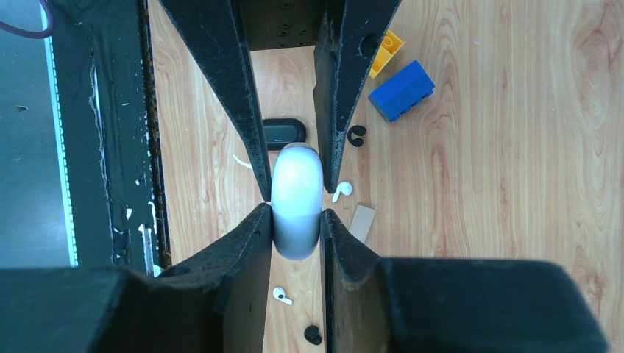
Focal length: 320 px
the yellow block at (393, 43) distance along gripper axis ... 26.4 centimetres
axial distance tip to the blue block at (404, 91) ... 22.4 centimetres
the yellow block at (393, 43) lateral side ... Right
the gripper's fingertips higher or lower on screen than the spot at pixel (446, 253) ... Higher
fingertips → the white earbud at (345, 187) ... 25.6 centimetres
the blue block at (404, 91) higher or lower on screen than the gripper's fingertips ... Higher
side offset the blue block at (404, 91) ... Right: 11.5 centimetres
